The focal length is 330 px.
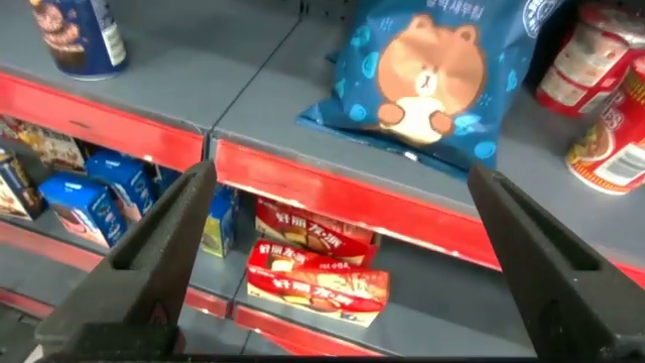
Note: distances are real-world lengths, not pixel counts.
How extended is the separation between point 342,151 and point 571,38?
32.2cm

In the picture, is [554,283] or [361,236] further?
[361,236]

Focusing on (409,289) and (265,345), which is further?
(265,345)

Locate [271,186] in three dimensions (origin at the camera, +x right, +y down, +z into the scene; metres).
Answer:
(-0.046, 0.005, 0.305)

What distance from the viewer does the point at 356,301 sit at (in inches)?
21.51

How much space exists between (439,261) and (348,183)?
51.7 cm

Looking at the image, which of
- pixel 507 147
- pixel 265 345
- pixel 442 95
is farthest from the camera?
pixel 265 345

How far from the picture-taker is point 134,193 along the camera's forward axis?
0.614m

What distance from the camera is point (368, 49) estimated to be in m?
0.274

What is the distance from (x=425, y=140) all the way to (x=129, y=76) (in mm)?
301

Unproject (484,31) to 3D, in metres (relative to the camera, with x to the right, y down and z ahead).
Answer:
(0.127, -0.116, 0.255)

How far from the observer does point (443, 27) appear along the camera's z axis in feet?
0.844

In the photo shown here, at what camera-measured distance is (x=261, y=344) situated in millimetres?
838

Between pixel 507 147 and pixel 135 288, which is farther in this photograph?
pixel 507 147

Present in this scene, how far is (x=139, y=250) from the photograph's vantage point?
81mm

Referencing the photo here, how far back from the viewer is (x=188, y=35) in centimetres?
40.7

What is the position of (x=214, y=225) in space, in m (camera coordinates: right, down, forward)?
(-0.189, 0.079, 0.584)

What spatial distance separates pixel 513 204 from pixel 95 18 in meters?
0.353

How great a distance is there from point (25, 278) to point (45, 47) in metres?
0.731

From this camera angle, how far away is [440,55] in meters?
0.265

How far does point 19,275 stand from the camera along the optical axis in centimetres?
80.6

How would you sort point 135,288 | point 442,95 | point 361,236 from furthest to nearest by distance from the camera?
point 361,236
point 442,95
point 135,288

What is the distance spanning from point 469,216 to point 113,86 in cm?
35.8
